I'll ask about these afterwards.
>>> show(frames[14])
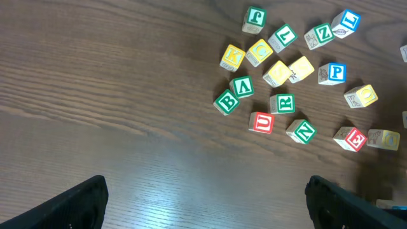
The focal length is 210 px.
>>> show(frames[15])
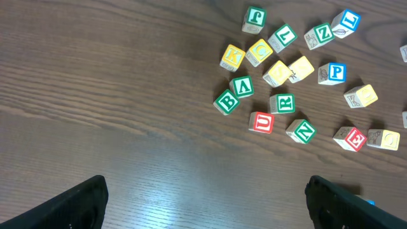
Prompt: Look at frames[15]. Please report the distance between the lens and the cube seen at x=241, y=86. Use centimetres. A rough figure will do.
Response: 33 cm.

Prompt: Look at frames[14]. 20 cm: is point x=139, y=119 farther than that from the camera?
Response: Yes.

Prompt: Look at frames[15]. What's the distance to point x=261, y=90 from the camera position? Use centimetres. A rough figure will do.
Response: 36 cm.

